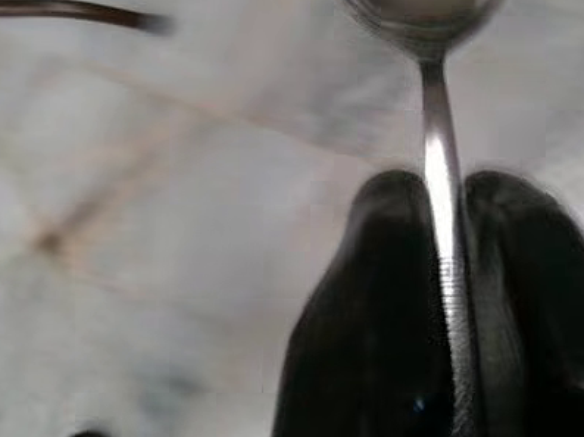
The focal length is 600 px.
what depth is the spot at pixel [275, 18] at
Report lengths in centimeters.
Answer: 75.4 cm
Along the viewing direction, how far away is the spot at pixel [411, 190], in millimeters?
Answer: 77 mm
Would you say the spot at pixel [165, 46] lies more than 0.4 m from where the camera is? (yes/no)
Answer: yes
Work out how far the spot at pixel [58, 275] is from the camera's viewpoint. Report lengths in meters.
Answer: 0.778 m
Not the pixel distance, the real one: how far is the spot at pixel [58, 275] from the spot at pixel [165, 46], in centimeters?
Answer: 32.0 cm
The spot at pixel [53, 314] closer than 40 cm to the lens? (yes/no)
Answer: no
